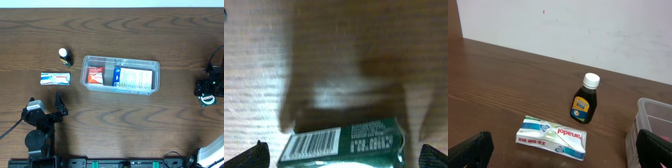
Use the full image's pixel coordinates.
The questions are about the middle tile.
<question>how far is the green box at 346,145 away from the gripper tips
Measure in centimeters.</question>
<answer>About 1.9 centimeters.</answer>
